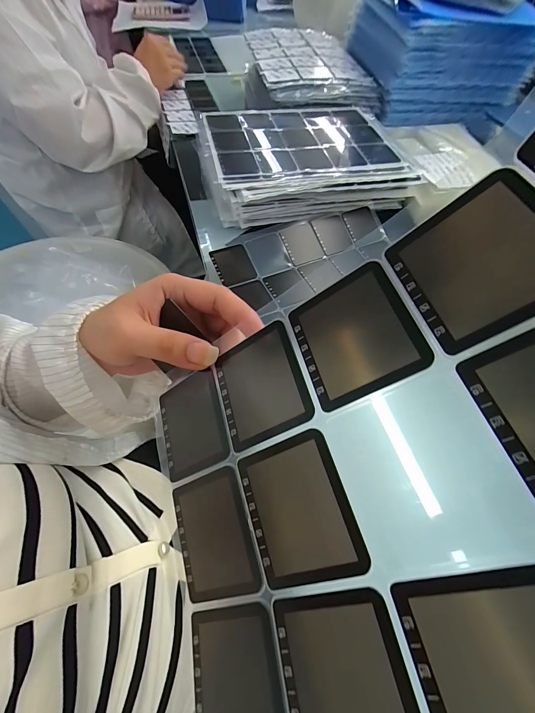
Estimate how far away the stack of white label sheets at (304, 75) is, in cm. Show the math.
Opposite edges: (257, 73), (377, 84)
Real size ~ 23.0 cm
Apparent size = sqrt((377 - 257)**2 + (84 - 73)**2) = 121 px
Focal length ~ 300 px
Depth = focal length * real size / apparent size = 300 * 23.0 / 121 = 57.0 cm
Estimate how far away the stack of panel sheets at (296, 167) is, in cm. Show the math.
Opposite edges: (208, 185), (418, 171)
Real size ~ 33.8 cm
Apparent size = sqrt((418 - 208)**2 + (185 - 171)**2) = 210 px
Depth = focal length * real size / apparent size = 300 * 33.8 / 210 = 48.3 cm
